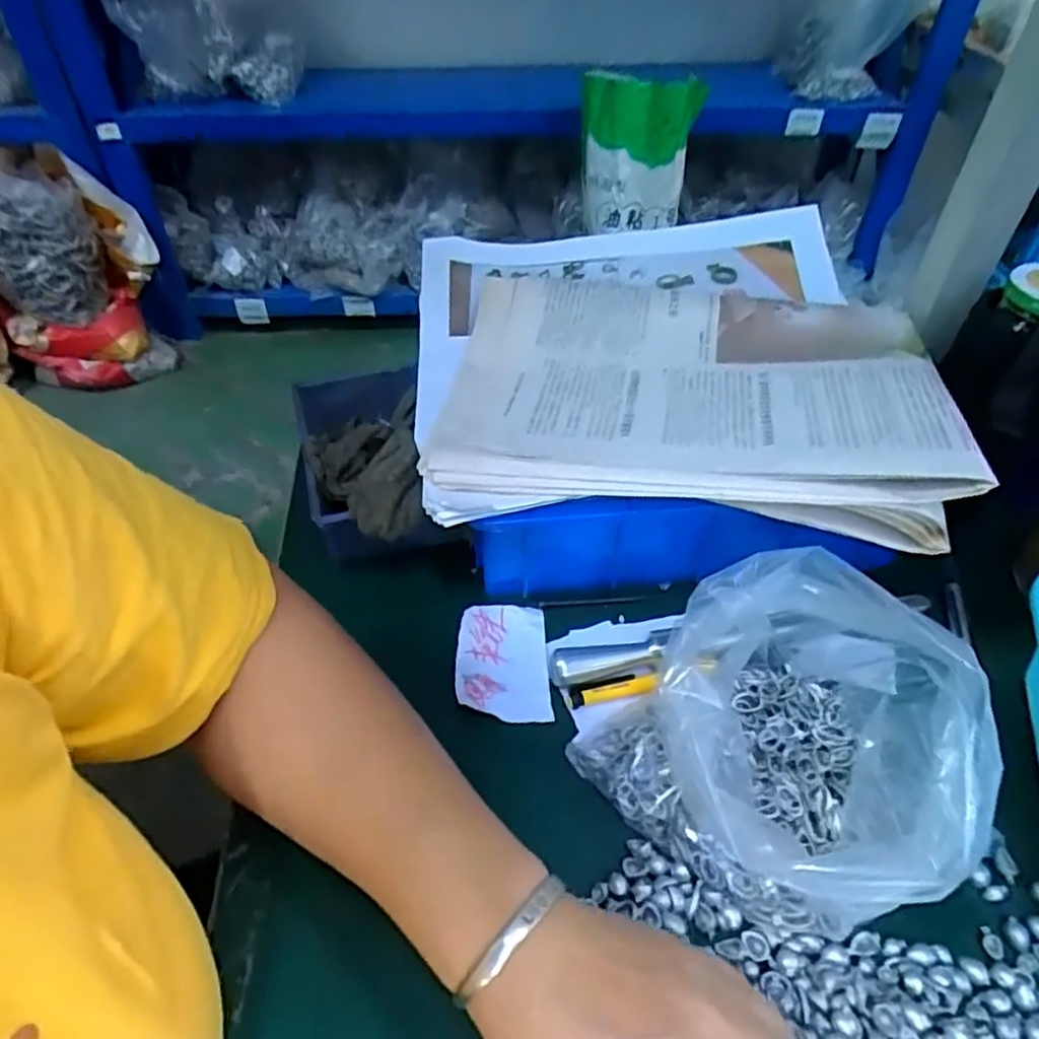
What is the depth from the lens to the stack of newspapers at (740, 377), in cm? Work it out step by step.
Opposite edges: (416, 439), (996, 475)
Physical size parallel to the image plane ≈ 36.8 cm
Size in the image = √((996 − 416)² + (475 − 439)²) = 581 px
Focal length ≈ 690 px
Distance = focal length × physical size ÷ size in the image = 690 × 36.8 ÷ 581 = 43.7 cm
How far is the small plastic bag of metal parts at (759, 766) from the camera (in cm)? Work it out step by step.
Opposite edges: (669, 632), (976, 870)
Physical size parallel to the image plane ≈ 18.0 cm
Size in the image = √((976 − 669)² + (870 − 632)²) = 388 px
Distance = focal length × physical size ÷ size in the image = 690 × 18.0 ÷ 388 = 32.0 cm
